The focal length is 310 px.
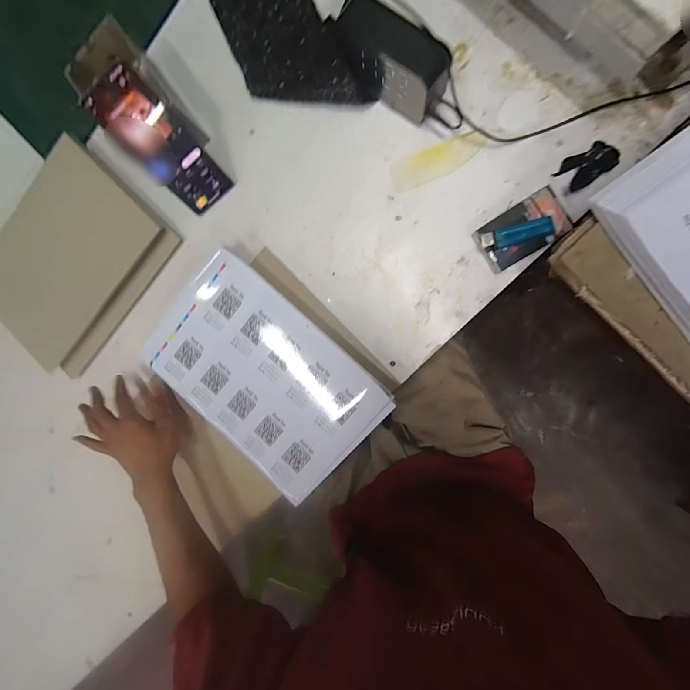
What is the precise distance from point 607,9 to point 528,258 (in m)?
0.22

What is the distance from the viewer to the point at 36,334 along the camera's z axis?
52.3cm

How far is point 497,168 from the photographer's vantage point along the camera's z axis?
0.39m

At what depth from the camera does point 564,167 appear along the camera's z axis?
374mm

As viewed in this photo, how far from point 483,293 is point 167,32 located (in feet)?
1.89

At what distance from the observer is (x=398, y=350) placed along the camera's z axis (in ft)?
1.41

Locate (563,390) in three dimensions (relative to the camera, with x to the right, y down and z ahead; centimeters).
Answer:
(72.6, 15.3, 101.9)

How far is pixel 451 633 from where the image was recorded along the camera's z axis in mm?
237

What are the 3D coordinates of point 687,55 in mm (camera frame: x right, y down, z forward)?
(344, -290, 308)

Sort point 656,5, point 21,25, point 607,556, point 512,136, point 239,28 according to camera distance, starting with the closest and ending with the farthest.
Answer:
point 656,5 → point 512,136 → point 239,28 → point 21,25 → point 607,556

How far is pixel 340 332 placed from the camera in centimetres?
43.7

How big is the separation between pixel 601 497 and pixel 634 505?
3.87 inches

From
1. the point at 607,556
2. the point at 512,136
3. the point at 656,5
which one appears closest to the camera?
the point at 656,5

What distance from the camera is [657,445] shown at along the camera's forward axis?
0.96 meters

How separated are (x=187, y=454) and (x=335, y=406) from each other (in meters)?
0.27

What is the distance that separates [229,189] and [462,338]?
874 mm

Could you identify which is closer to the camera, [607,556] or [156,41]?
[156,41]

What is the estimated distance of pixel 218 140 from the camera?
44.5 centimetres

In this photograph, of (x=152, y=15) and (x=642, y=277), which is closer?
(x=642, y=277)

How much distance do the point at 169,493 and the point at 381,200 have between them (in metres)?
0.50

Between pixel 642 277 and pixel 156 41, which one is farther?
pixel 156 41

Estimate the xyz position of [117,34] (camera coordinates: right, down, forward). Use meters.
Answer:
(-0.281, -0.384, 0.379)

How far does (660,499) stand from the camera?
3.175 feet
